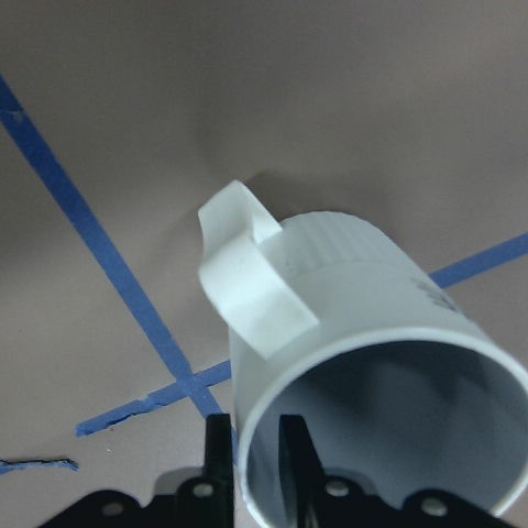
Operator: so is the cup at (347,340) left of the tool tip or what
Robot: no
